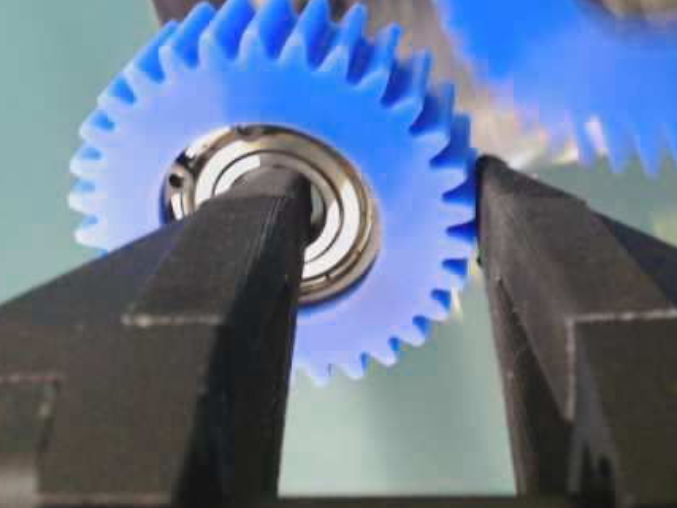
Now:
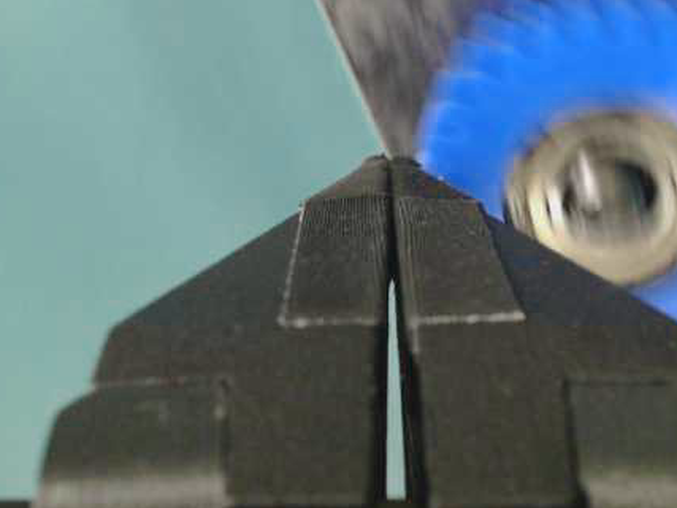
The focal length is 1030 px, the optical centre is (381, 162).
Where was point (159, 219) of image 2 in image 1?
out of view
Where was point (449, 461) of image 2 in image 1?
on the gripper
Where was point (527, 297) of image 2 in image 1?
on the gripper
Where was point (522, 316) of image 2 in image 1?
on the gripper
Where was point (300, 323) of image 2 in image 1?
on the gripper
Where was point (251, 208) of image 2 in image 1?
[37, 32]
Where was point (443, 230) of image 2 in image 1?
on the gripper
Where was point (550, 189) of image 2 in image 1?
moved
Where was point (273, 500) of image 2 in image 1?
on the gripper
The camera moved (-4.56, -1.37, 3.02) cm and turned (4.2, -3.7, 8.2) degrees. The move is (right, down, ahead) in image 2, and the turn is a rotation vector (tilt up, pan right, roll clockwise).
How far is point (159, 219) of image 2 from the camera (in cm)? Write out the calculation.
In image 1: out of view, so can't triangulate
Estimated depth ≈ 26.5 cm
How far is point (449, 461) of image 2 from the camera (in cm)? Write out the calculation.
In image 1: it moves with the camera, so can't triangulate
Estimated depth ≈ 7.8 cm
